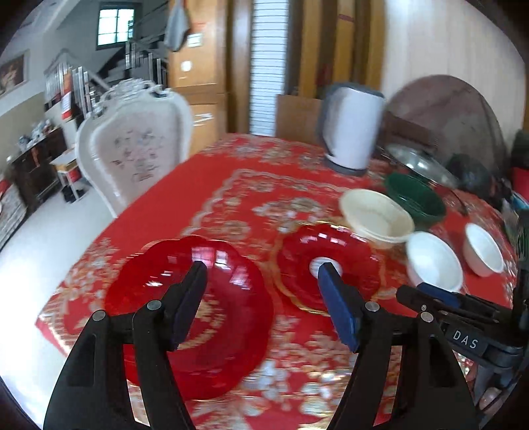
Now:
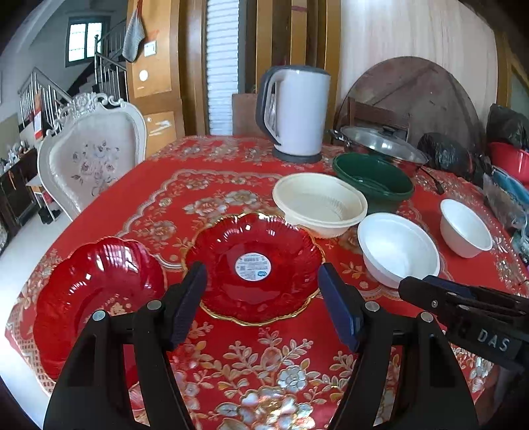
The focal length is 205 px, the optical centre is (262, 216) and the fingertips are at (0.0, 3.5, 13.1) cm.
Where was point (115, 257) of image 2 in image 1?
[203, 256]
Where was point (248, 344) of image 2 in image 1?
[327, 334]
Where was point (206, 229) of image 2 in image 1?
[287, 234]
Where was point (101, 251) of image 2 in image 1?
[185, 249]
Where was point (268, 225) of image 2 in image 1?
[338, 235]
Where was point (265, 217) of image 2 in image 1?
[336, 227]
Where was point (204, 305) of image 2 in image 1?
[295, 302]
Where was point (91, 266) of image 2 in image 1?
[171, 262]
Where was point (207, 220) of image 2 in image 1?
[279, 223]
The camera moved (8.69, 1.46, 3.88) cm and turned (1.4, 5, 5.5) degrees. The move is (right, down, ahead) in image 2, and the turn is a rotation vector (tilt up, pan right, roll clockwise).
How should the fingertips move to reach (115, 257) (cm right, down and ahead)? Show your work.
In image 1: (203, 256)
Lens distortion: too large to triangulate
Depth by eye ~ 20.5 cm
Right of the camera ~ -18.4 cm
Down from the camera ~ 5.2 cm
Offset = (right, down, depth) - fingertips = (-18.4, 5.2, 20.5) - (0.0, 3.5, 13.1) = (-18.4, 1.7, 7.4) cm
Between the fingers? no
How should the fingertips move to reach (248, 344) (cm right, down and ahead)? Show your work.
In image 1: (327, 334)
Lens distortion: too large to triangulate
Depth by eye ~ 17.1 cm
Right of the camera ~ -1.4 cm
Down from the camera ~ 12.5 cm
Offset = (right, down, depth) - fingertips = (-1.4, 12.5, 17.1) - (0.0, 3.5, 13.1) = (-1.4, 9.0, 4.0) cm
Between the fingers? no
